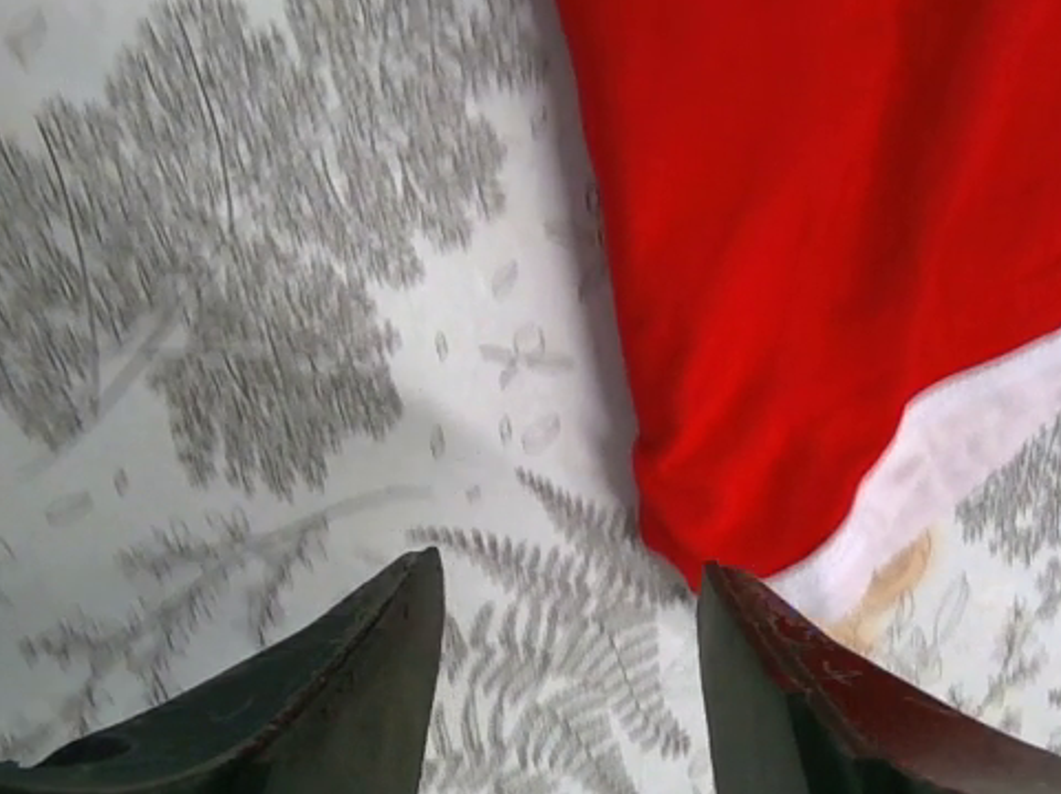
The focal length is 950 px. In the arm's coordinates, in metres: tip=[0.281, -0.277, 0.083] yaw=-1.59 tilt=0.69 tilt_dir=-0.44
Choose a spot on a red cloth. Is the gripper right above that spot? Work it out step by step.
Red cloth: pixel (925, 117)
Where the gripper would land: (472, 475)
Error right in the picture: about 0.101 m
Error up in the picture: about 0.079 m
Picture right, in the arm's axes = (cos(yaw), sin(yaw)) = (cos(-1.59), sin(-1.59)) = (-0.019, -1.000)
Picture up, in the arm's axes = (-sin(yaw), cos(yaw)) = (1.000, -0.019)
Move = error right * picture right + error up * picture up = 0.101 * (-0.019, -1.000) + 0.079 * (1.000, -0.019) = (0.077, -0.103) m
New position = tip + move = (0.281, -0.277) + (0.077, -0.103) = (0.358, -0.380) m
Distance to move = sqrt(0.077^2 + (-0.103)^2) = 0.129 m
Lined up (within 0.02 m)? 0.129 >= 0.02, so no
